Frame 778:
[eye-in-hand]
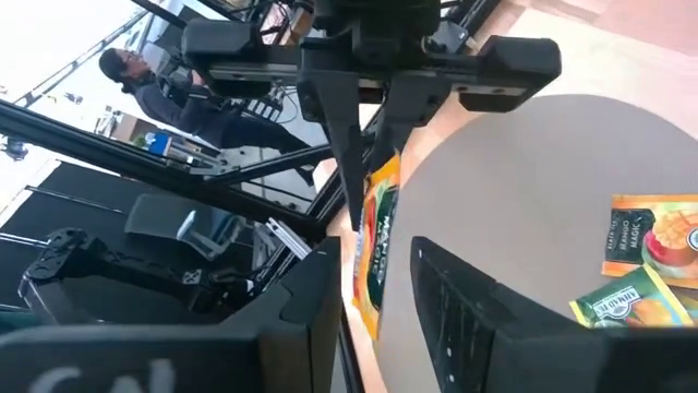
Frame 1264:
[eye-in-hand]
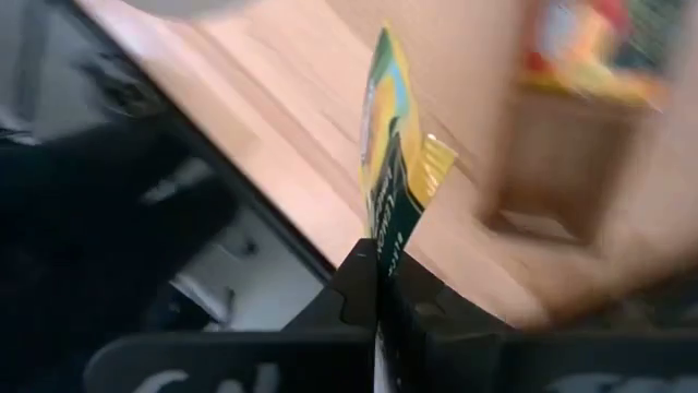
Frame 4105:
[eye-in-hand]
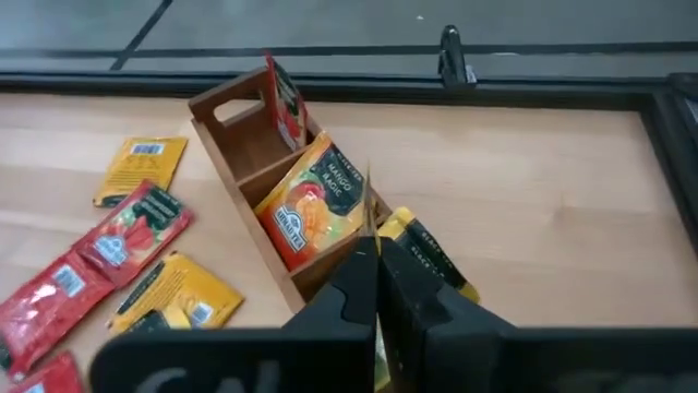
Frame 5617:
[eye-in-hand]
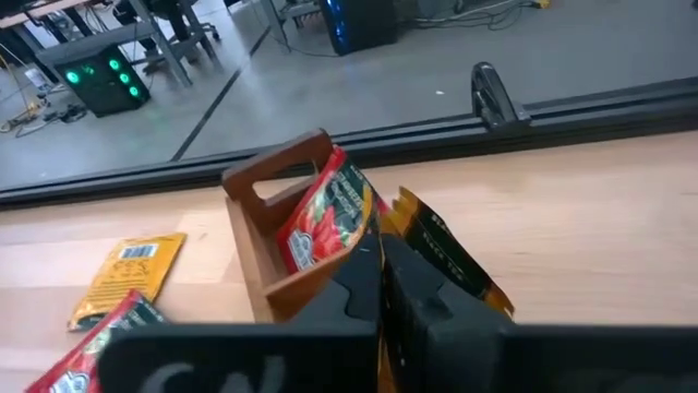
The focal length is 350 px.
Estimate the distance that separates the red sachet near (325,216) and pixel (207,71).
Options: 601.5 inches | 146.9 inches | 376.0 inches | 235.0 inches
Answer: 146.9 inches
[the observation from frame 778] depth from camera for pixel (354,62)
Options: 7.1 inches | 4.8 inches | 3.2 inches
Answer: 7.1 inches
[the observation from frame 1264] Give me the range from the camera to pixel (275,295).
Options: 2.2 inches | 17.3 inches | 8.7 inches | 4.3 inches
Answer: 17.3 inches
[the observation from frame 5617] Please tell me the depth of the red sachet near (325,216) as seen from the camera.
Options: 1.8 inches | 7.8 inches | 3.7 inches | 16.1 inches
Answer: 7.8 inches
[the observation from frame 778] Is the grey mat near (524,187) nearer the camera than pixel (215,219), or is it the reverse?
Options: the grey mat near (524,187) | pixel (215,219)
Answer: the grey mat near (524,187)
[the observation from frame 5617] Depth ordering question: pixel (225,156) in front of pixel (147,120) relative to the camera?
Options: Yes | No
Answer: Yes
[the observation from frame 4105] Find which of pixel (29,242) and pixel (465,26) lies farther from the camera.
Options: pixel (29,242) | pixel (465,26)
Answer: pixel (465,26)
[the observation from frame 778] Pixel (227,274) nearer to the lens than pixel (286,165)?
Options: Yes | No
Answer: No
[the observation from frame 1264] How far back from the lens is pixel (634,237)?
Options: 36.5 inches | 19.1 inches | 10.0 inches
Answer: 10.0 inches
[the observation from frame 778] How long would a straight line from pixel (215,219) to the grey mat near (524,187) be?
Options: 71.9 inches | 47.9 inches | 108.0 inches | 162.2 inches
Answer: 108.0 inches
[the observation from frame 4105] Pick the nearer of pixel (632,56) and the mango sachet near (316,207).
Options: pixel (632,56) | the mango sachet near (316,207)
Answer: the mango sachet near (316,207)
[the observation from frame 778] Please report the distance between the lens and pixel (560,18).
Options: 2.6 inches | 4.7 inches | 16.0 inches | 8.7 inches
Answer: 16.0 inches
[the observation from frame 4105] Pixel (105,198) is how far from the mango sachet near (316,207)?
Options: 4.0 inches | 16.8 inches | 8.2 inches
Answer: 8.2 inches
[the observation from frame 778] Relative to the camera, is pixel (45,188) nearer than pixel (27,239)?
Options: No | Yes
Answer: No
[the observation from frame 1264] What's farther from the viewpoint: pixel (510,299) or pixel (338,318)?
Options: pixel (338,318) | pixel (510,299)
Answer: pixel (510,299)
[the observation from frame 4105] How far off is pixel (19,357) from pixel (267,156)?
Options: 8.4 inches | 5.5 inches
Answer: 8.4 inches
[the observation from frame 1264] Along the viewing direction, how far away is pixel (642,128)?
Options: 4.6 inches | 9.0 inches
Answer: 9.0 inches
